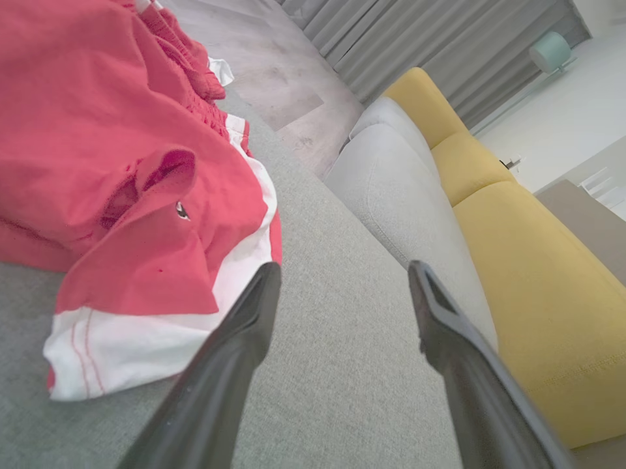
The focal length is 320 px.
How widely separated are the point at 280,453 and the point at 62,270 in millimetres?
144

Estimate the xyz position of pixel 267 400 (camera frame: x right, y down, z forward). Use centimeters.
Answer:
(-2.7, 9.7, 18.3)

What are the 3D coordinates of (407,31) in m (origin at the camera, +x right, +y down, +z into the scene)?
(0.933, -2.014, 3.110)

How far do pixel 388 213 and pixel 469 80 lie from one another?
3.289 m

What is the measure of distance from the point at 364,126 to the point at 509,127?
1748 mm

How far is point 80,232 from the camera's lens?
0.137m

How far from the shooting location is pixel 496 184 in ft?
4.992

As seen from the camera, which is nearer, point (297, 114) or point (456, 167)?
point (297, 114)

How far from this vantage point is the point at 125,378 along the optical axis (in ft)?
0.454

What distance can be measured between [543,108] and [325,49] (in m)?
2.159

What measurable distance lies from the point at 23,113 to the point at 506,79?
3.933m

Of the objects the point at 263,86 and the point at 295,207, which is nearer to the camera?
the point at 295,207

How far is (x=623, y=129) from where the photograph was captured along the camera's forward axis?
1511 millimetres

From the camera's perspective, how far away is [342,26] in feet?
10.540

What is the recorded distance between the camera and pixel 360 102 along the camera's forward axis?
3429 mm

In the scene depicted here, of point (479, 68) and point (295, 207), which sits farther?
point (479, 68)

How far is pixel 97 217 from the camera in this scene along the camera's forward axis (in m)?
0.140

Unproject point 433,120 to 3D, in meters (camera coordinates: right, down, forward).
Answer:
(1.007, -0.949, 2.588)

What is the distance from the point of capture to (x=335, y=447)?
19.4 cm

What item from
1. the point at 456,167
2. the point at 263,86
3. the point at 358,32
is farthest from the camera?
the point at 358,32

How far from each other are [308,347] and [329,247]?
0.124m

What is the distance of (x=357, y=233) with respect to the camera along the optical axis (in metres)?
0.416

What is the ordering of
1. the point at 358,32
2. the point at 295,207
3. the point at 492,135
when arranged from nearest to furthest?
the point at 295,207, the point at 492,135, the point at 358,32
